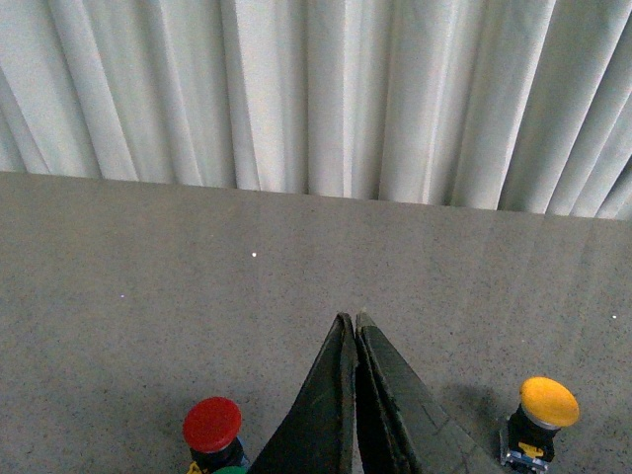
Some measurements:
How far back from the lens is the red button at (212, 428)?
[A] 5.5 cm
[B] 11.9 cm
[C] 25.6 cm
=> C
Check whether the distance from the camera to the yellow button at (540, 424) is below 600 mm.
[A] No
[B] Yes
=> B
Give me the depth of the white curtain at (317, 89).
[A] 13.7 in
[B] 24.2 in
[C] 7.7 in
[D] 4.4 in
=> B
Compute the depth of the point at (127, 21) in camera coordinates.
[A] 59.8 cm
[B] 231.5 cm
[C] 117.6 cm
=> A
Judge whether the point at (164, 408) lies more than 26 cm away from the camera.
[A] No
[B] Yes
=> B
